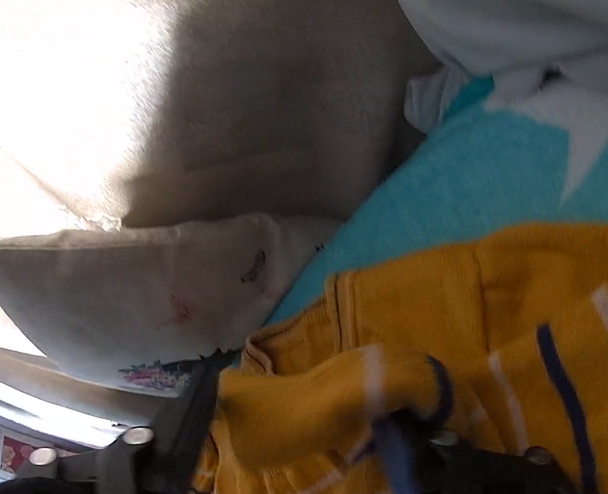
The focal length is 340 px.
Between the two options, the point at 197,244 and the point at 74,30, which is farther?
the point at 197,244

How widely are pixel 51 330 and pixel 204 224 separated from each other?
165mm

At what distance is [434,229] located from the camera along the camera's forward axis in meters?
0.169

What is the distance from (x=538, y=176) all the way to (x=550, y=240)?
0.032m

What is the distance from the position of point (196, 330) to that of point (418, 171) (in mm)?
225

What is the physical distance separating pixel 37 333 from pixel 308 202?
27.9 cm

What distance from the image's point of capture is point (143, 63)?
0.184 m

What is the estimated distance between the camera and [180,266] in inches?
9.71

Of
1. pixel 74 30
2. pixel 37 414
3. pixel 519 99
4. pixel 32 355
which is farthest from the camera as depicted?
pixel 37 414

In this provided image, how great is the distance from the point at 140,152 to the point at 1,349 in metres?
0.548

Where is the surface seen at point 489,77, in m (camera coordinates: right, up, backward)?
(0.102, 0.095, -0.150)

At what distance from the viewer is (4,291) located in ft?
0.595

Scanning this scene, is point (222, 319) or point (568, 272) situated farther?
point (222, 319)

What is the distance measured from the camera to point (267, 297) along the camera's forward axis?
0.301 metres

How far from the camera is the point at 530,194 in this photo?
12.1 cm

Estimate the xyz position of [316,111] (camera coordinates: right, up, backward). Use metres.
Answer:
(0.011, 0.109, -0.257)

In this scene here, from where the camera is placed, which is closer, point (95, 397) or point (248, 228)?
point (248, 228)

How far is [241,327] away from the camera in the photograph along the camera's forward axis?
310mm

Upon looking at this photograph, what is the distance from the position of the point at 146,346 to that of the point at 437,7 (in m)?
0.324

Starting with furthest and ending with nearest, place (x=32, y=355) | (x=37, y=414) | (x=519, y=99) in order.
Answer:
1. (x=37, y=414)
2. (x=32, y=355)
3. (x=519, y=99)

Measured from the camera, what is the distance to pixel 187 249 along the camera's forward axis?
24.7 centimetres

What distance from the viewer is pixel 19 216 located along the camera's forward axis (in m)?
0.272

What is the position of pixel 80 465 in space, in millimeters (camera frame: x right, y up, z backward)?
(-55, -53, -57)
